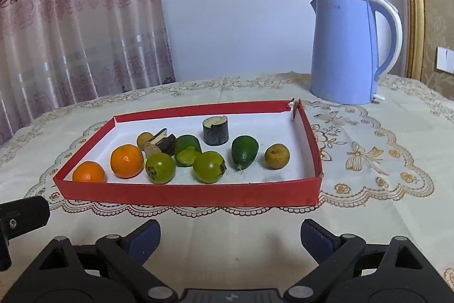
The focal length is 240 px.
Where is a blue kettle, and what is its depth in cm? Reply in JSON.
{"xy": [345, 69], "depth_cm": 40.2}
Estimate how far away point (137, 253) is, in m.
0.096
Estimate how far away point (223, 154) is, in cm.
30.5
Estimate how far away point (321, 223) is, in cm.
20.1
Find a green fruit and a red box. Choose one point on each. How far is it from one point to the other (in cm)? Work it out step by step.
Green fruit: pixel (244, 146), depth ≈ 27.1 cm
Red box: pixel (271, 121), depth ≈ 35.9 cm
Difference in the image plane ≈ 6.4 cm
Depth difference = 35.9 - 27.1 = 8.8 cm
Total distance = √(difference in the image plane² + depth difference²) = √(6.4² + 8.8²) = 10.9 cm
